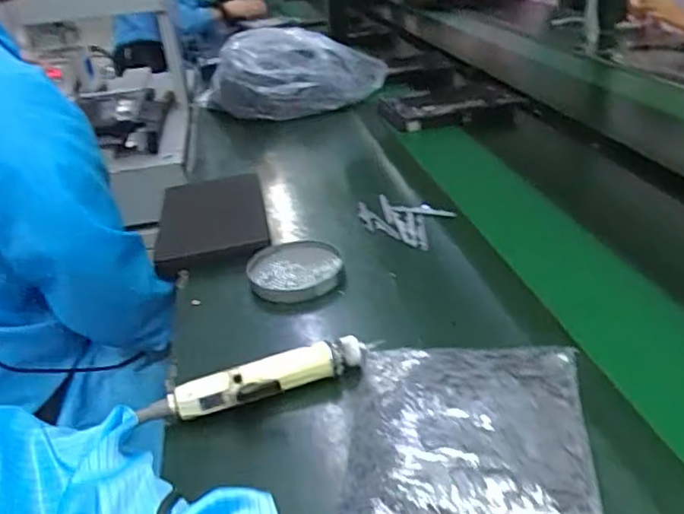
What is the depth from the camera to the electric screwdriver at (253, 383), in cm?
54.3
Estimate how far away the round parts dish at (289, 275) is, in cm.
72.8
